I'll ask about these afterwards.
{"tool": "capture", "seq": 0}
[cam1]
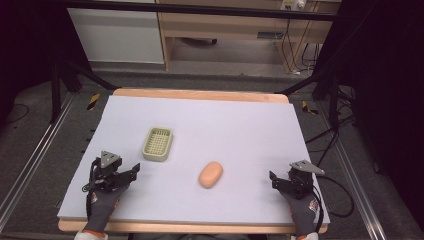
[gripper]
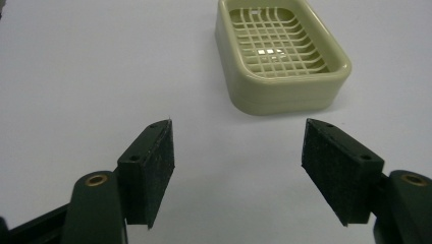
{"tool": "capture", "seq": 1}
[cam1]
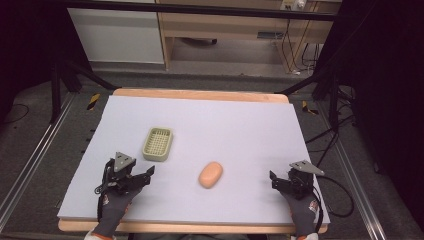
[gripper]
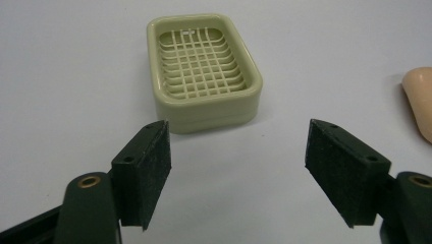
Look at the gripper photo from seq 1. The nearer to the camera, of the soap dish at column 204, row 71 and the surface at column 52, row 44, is the soap dish at column 204, row 71.
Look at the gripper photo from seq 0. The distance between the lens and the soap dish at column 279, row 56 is 7.2 inches.
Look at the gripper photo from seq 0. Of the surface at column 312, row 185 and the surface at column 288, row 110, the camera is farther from the surface at column 288, row 110.
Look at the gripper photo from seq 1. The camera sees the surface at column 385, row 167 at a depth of 2.6 inches.
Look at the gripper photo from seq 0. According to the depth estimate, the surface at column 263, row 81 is 5.7 inches from the camera.
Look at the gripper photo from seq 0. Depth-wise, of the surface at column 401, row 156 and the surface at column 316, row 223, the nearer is the surface at column 316, row 223.
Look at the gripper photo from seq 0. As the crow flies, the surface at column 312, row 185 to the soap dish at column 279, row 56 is 4.1 inches.
